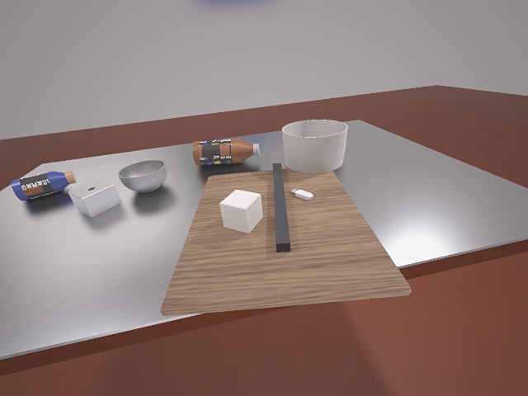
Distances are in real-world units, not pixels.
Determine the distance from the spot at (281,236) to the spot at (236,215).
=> 3 inches.
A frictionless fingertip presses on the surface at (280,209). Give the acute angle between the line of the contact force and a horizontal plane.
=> 90°.
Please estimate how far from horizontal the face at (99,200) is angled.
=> 90°.
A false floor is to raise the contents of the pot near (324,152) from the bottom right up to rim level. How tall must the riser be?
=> 3 inches.
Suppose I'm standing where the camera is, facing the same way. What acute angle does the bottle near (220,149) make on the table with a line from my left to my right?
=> 3°.
